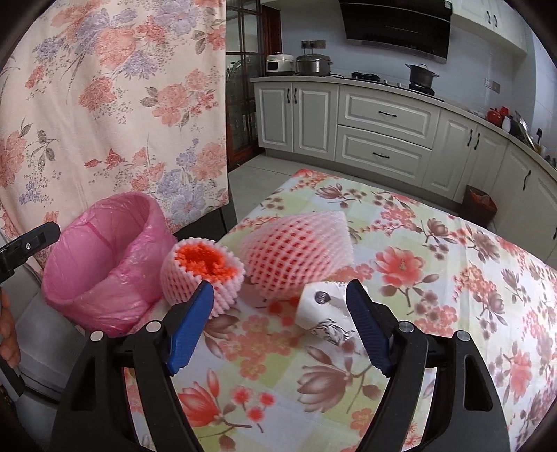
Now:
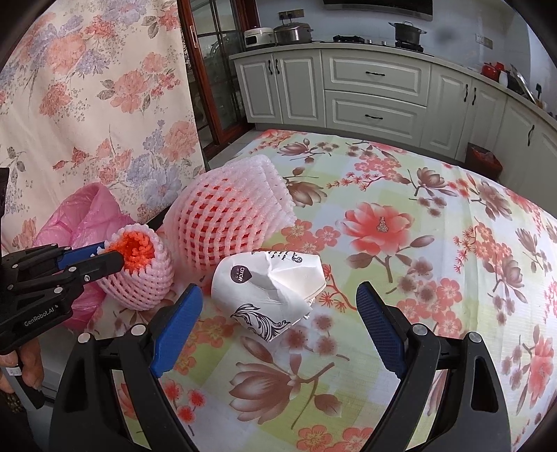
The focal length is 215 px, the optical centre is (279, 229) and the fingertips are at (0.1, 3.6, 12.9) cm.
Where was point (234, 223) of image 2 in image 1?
[310, 259]
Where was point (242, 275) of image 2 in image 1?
[324, 298]
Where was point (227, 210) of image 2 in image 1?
[307, 248]
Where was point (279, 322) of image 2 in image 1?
[348, 331]
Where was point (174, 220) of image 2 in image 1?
[253, 248]
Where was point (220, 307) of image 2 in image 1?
[302, 322]
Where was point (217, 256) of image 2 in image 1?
[288, 282]
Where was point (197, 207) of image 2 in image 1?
[281, 241]
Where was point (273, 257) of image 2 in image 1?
[340, 286]
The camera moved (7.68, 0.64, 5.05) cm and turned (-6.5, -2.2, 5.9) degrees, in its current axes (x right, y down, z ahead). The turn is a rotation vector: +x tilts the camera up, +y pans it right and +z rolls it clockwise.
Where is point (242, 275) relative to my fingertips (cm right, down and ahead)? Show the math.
In image 1: (324, 298)
Lens distortion: small
Corrected for the turn = (324, 298) rotated by (6.5, 2.2, -5.9) degrees = (337, 267)
Parallax in x = 337 - 242 = 95 px
Pixels from centre = 337 - 279 = 58 px
Depth = (focal length · move right - pixels from centre · move ahead) / parallax = (215 · 7.68 - 58 · 5.05) / 95 = (1651.2 - 292.9) / 95 = 1358.3 / 95 = 14.3 cm
Right of the camera = (x - centre x) · depth / focal length = (242 - 279) · 14.3 / 215 = -2.5 cm
Down from the camera = (y - centre y) · depth / focal length = (275 - 229) · 14.3 / 215 = 3.1 cm
From the fingertips = (right, down, depth) - fingertips = (-2.5, 3.1, 14.3) - (0.1, 3.6, 12.9) = (-2.6, -0.5, 1.4) cm
Between the fingers? maybe
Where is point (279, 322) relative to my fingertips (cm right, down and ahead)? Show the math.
In image 1: (348, 331)
Lens distortion: too large to triangulate
Depth ≈ 12.6 cm
Right of the camera ≈ 0.0 cm
Down from the camera ≈ 5.8 cm
From the fingertips = (right, down, depth) - fingertips = (0.0, 5.8, 12.6) - (0.1, 3.6, 12.9) = (-0.1, 2.2, -0.3) cm
Between the fingers? no
